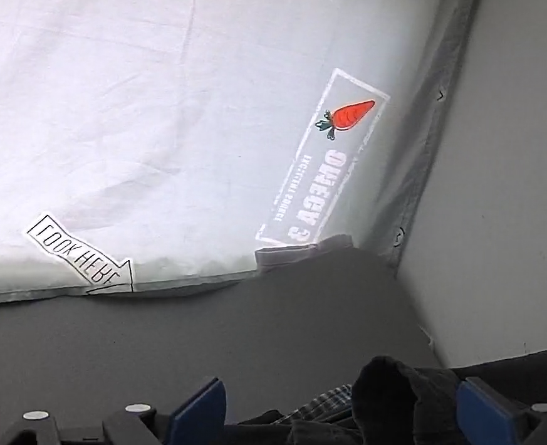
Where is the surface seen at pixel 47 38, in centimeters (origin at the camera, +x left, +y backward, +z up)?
(19.4, -34.1, 15.8)

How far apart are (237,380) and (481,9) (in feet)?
1.449

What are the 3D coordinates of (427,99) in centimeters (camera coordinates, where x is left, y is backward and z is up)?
(-16.1, -47.5, 13.6)

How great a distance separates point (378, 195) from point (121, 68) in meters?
0.322

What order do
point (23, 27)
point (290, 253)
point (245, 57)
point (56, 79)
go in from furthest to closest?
point (290, 253), point (245, 57), point (56, 79), point (23, 27)

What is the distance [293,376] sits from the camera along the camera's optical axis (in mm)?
421

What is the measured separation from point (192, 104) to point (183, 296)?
0.214 metres

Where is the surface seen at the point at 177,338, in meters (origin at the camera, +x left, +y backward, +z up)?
(0.100, -0.457, -0.114)

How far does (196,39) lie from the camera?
0.393 metres

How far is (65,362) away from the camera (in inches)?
15.70

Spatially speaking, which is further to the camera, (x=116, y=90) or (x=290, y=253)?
(x=290, y=253)

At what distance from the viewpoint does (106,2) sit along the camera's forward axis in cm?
34.5

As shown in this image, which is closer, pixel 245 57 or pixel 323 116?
pixel 245 57

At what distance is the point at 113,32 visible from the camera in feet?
1.189

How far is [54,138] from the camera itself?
0.393 meters

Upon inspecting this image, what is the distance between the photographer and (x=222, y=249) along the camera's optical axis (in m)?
0.534

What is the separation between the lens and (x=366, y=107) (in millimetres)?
495

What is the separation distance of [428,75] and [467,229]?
170 millimetres

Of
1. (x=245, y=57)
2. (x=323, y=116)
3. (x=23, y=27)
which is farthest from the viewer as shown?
(x=323, y=116)

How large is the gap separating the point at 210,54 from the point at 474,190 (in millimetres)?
284

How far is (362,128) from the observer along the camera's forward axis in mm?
510

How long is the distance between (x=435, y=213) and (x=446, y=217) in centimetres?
1.7

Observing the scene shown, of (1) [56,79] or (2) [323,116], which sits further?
(2) [323,116]
